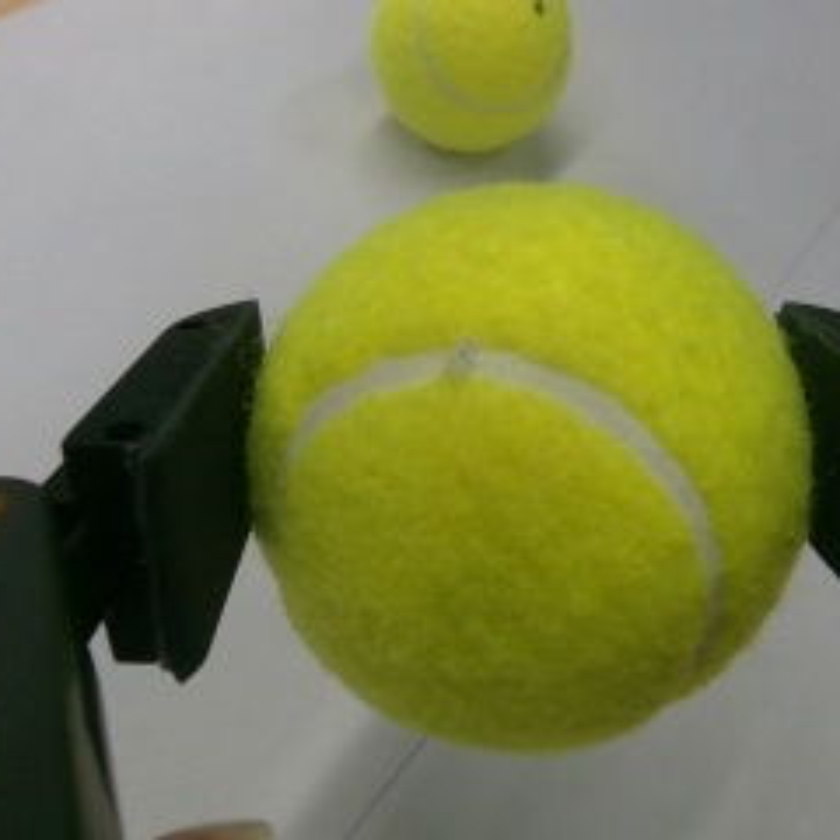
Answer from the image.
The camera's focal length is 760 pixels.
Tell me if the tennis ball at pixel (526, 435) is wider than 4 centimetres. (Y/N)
Y
